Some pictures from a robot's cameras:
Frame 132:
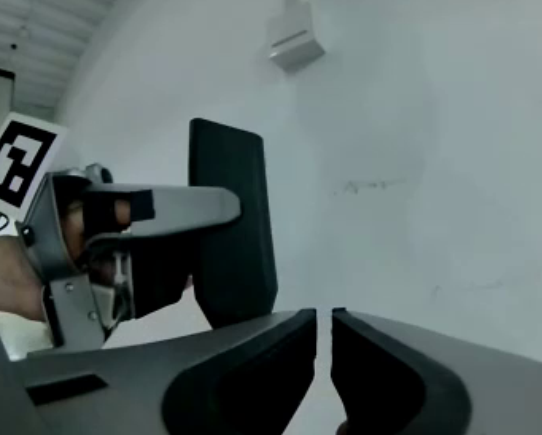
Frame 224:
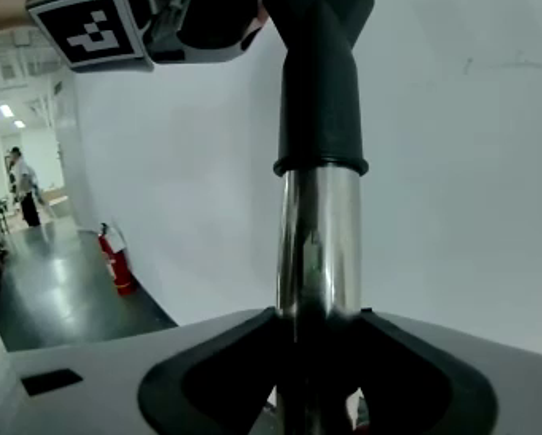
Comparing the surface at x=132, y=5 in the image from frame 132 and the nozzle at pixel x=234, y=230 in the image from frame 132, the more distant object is the surface at x=132, y=5 in the image from frame 132.
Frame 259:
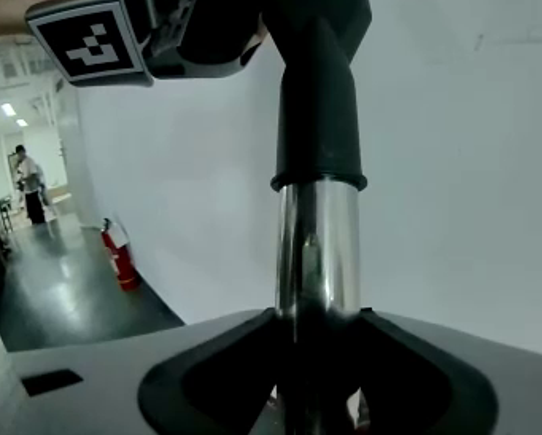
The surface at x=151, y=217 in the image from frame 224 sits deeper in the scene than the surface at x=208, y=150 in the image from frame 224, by 36.3 cm.
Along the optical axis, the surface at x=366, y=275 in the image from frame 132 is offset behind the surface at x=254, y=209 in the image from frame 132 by 11.9 cm.
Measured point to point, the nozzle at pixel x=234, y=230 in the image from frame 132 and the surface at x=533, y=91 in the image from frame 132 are 38.9 cm apart.
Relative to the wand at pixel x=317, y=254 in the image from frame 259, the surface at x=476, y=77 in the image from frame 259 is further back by 4.2 cm.
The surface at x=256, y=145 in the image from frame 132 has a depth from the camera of 21.0 cm.
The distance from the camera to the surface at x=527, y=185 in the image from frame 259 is 13.8 cm.
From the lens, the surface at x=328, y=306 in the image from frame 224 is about 9.4 cm away.
